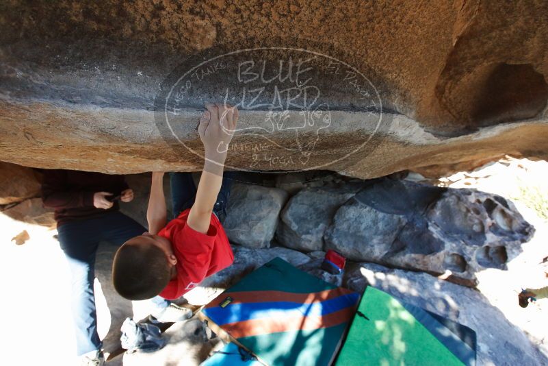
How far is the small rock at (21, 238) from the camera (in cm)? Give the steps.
Endpoints: (14, 243), (28, 233)
Physical size ≈ 12.8 cm
Size in the image = sqrt((28 - 14)^2 + (243 - 233)^2) = 17 px
Focal length ≈ 300 px
Distance from the camera = focal length * physical size / size in the image = 300 * 12.8 / 17 = 225.9 cm
